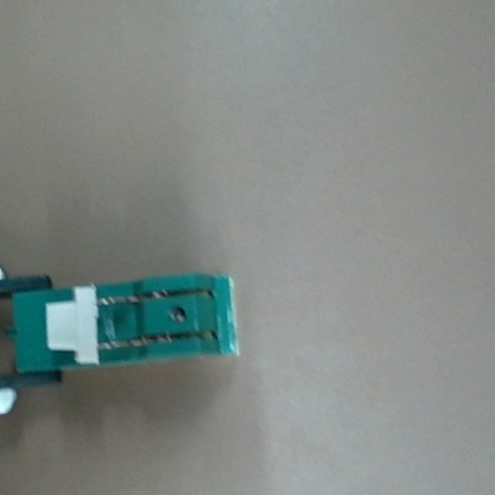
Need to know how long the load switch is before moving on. I'd say 12.1 cm.
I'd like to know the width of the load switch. Maybe 4.3 cm.
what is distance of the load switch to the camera About 28.8 cm from the camera.
